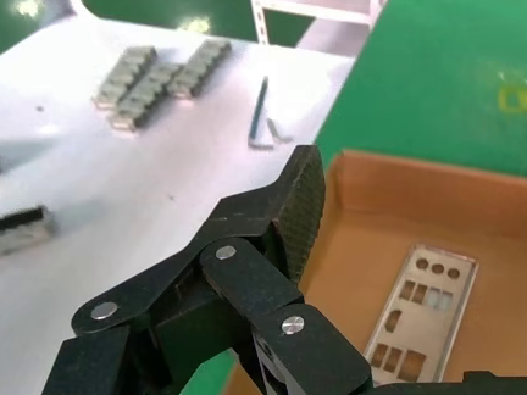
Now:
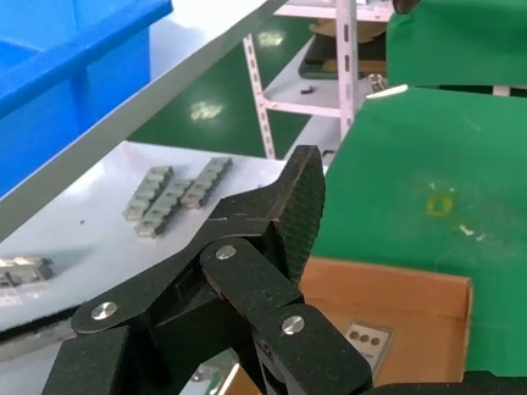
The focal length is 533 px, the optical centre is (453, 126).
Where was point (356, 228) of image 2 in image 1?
[408, 122]
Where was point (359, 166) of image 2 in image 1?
[403, 48]
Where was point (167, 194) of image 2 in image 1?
[149, 79]
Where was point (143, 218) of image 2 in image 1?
[118, 107]
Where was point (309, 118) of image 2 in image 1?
[313, 20]
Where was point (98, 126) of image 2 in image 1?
out of view
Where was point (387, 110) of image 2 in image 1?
out of view
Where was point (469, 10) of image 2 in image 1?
out of view
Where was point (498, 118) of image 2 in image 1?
out of view
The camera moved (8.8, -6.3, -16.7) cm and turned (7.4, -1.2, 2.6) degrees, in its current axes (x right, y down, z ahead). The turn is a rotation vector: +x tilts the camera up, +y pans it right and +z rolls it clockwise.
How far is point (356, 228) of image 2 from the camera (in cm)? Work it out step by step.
Match in image 1: (408, 122)
Lens distortion: small
With the camera's turn undone = (408, 122) rotated by (-7.4, 1.2, -2.6) degrees = (420, 193)
Shift in x = 420 - 356 = 64 px
Pixels from centre = 420 - 453 = -33 px
Depth = (focal length * move right - pixels from centre * move ahead) / shift = (533 * 8.8 - (-33) * (-16.7)) / 64 = (4690.4 - 551.1) / 64 = 4139.3 / 64 = 64.7 cm
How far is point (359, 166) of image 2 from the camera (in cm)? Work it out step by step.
Match in image 1: (403, 48)
Lens distortion: small
With the camera's turn undone = (403, 48) rotated by (-7.4, 1.2, -2.6) degrees = (413, 120)
Shift in x = 413 - 359 = 54 px
Pixels from centre = 413 - 453 = -40 px
Depth = (focal length * move right - pixels from centre * move ahead) / shift = (533 * 8.8 - (-40) * (-16.7)) / 54 = (4690.4 - 668) / 54 = 4022.4 / 54 = 74.5 cm
